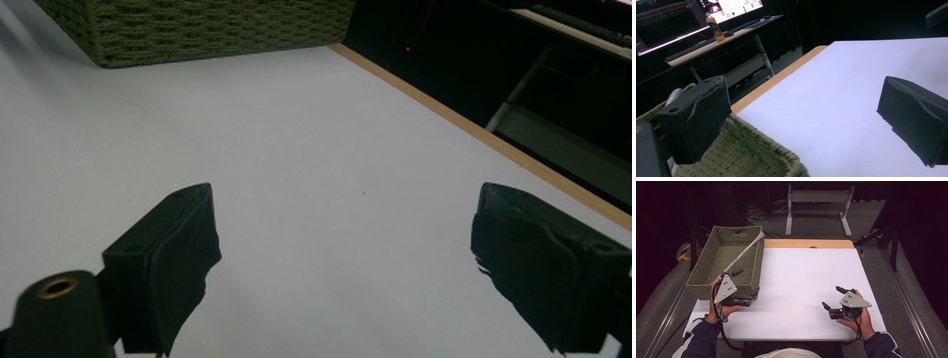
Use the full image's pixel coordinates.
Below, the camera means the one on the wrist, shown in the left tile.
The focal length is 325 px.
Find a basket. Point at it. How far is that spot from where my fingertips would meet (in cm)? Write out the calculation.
Where the fingertips would meet: pixel (340, 197), depth ≈ 11.2 cm
Basket: pixel (194, 29), depth ≈ 34.5 cm
Forward = object depth − fingertip depth = 34.5 − 11.2 = 23.3 cm
Right of the fingertips ≈ -13.8 cm
Down from the fingertips ≈ -16.7 cm
Total distance = √(forward² + right² + down²) = √(23.3² + (-13.8)² + (-16.7)²) = 31.8 cm
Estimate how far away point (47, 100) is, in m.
0.252
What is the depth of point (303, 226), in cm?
22.8
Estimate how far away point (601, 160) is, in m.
1.388
